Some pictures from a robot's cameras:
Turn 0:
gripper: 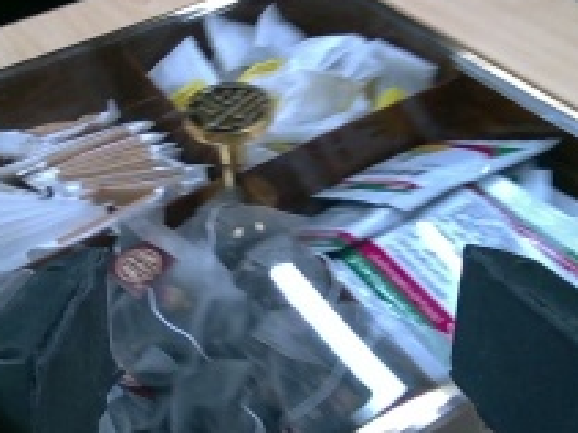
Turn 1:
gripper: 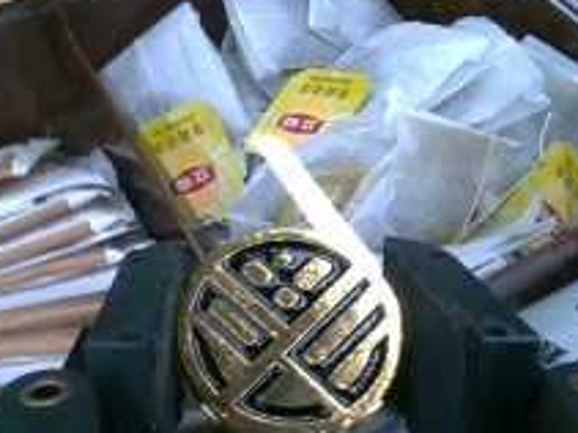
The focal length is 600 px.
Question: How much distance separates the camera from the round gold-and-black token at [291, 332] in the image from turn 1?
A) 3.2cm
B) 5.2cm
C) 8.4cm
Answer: C

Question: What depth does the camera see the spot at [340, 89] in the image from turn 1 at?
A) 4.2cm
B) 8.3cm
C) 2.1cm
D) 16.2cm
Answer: D

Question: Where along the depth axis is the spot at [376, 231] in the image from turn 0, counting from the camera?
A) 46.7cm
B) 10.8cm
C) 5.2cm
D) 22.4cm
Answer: D

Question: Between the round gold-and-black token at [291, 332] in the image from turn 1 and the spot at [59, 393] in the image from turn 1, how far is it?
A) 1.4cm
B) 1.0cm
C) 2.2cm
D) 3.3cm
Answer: D

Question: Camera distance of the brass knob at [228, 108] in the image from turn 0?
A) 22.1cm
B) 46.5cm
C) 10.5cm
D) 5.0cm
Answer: A

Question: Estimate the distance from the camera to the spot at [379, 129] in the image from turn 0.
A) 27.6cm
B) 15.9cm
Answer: A

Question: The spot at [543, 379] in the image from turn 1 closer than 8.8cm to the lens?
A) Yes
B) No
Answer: A

